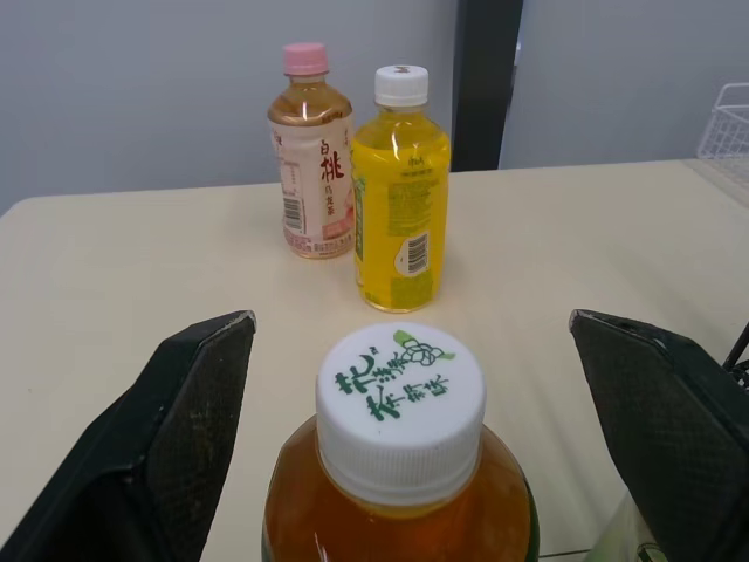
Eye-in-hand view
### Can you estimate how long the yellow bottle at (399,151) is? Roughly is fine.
15cm

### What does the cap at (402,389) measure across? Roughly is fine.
3cm

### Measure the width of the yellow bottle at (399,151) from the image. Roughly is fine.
6cm

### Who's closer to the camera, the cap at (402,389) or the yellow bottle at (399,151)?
the cap

